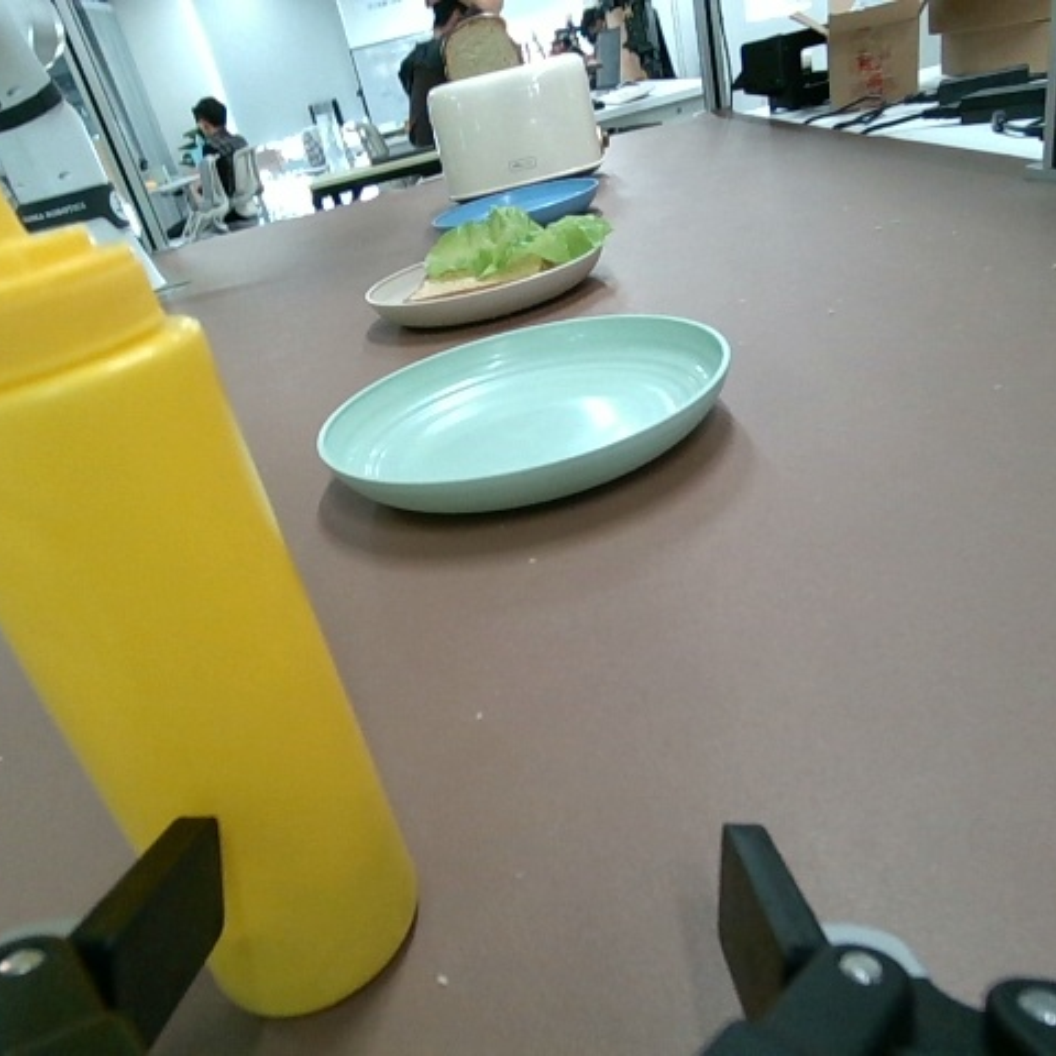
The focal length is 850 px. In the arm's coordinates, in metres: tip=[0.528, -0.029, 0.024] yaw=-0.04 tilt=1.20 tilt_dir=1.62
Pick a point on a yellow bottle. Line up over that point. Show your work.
Yellow bottle: pixel (58, 423)
Where the gripper would land: (516, 936)
Gap right in the picture ≈ -0.030 m
Gap up in the picture ≈ -0.010 m (measured in the arm's xy plane; from this camera angle, the point appears above the landing spot)
Picture right, in the arm's axes = (cos(yaw), sin(yaw)) = (cos(-0.04), sin(-0.04)) = (0.999, -0.040)
Picture up, in the arm's axes = (-sin(yaw), cos(yaw)) = (0.040, 0.999)
Move = gap right × picture right + gap up × picture up = -0.030 × (0.999, -0.040) + (-0.010) × (0.040, 0.999) = (-0.030, -0.009) m
Goal = tip + move = (0.528, -0.029) + (-0.030, -0.009) = (0.498, -0.038) m
Length of the move = √((-0.030)² + (-0.009)²) = 0.031 m
Lined up to begin with (within 0.02 m)? 0.031 ≥ 0.02, so no
